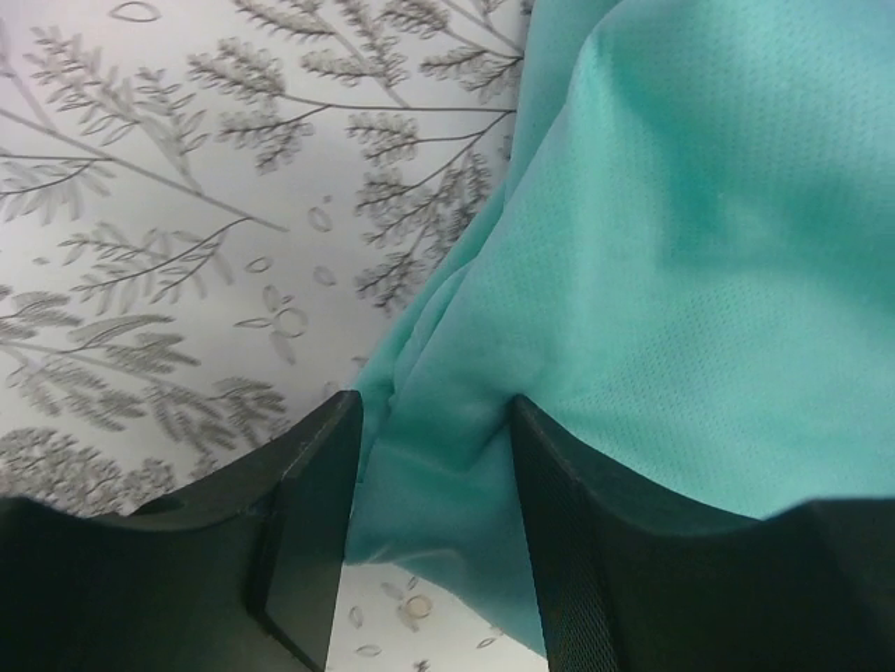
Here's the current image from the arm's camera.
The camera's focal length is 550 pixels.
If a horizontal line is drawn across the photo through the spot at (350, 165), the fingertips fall below it.
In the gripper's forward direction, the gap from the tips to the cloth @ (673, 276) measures 2.2 cm.
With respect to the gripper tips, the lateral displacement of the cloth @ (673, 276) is 6.2 cm right.
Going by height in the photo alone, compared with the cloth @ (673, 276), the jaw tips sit lower.
